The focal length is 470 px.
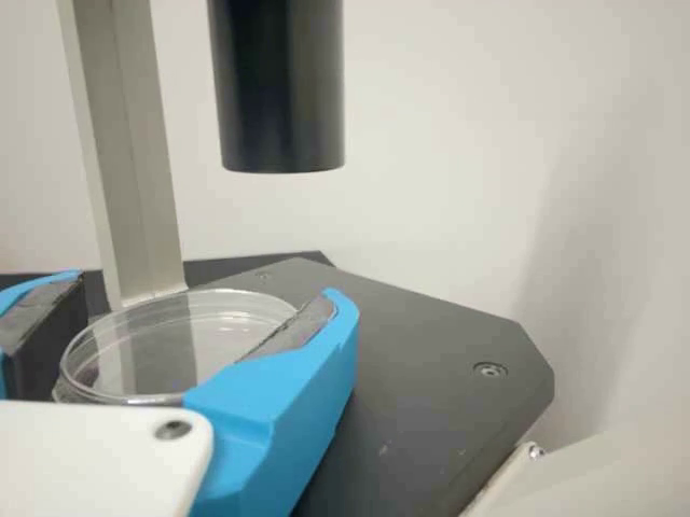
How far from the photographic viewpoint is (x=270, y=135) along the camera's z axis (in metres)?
0.157

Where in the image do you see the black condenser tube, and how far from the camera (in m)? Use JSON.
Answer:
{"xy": [281, 87], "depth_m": 0.153}

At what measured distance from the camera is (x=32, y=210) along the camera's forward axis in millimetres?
872

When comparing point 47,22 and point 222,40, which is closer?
point 222,40

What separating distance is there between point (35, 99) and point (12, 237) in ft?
0.844

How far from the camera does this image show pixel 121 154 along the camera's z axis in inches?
10.18

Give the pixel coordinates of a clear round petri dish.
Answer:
(174, 345)

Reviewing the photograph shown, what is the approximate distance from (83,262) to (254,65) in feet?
2.986

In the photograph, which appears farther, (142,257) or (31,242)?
(31,242)

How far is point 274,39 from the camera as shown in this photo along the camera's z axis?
149 mm

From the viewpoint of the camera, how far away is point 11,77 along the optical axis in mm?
795

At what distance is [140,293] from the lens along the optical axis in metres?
0.283

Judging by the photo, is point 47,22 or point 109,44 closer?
point 109,44

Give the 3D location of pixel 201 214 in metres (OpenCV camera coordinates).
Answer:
(-0.269, -0.080, 0.875)

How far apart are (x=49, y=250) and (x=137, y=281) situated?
0.760 metres

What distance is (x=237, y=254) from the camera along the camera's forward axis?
2.952 feet

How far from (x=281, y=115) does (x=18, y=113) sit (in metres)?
0.877

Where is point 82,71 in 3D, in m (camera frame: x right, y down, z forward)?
(-0.131, -0.093, 0.237)

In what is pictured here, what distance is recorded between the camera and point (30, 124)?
32.53 inches
